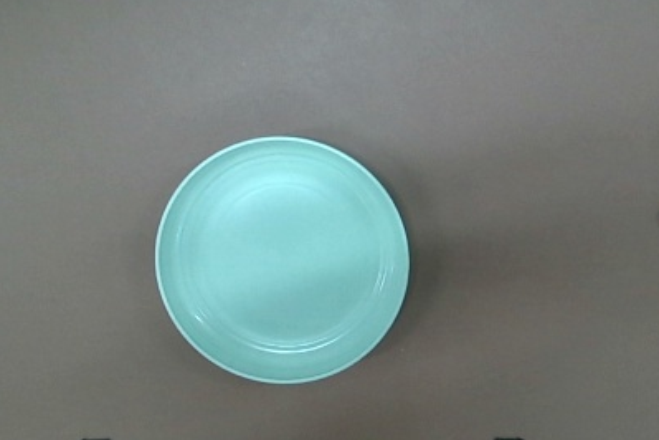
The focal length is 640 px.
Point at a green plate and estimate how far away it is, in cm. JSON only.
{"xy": [283, 253], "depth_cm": 51.9}
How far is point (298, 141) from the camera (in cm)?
48.8
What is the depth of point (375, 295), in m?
0.517
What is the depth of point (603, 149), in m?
0.506
